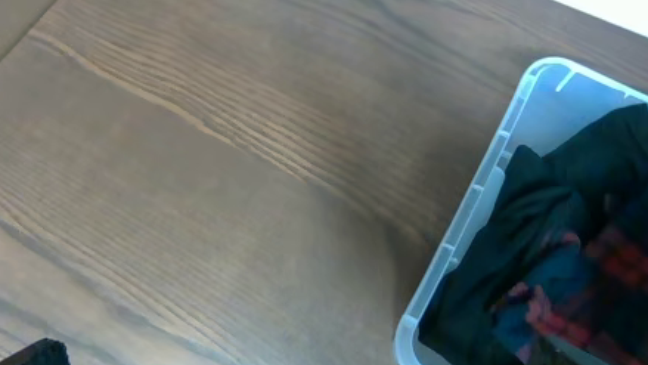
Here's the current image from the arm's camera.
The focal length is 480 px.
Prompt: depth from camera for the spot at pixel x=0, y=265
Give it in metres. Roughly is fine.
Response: 0.44 metres

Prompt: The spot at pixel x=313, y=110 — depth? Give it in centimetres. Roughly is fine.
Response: 52 centimetres

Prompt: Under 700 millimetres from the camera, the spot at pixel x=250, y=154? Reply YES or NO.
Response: YES

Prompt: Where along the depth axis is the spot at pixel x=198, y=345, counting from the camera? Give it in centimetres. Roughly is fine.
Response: 42 centimetres

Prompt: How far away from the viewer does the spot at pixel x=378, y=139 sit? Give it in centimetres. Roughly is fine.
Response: 51 centimetres

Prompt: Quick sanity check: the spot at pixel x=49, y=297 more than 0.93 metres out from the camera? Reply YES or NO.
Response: NO

